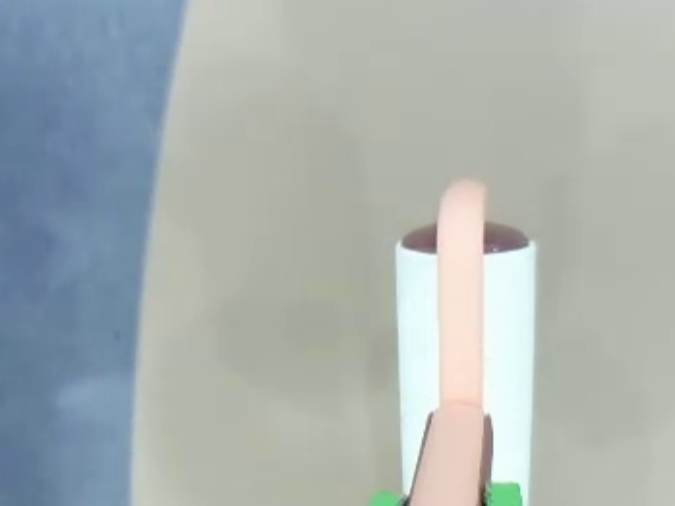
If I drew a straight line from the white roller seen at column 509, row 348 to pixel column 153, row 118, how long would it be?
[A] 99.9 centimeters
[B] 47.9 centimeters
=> [A]
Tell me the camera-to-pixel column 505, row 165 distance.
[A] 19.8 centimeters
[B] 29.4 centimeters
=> [B]
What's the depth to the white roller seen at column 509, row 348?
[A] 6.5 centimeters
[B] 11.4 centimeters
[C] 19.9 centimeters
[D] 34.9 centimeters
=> [C]
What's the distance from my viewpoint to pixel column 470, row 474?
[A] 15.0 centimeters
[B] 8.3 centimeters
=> [A]
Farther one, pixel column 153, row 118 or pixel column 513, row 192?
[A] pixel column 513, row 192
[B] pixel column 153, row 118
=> [B]
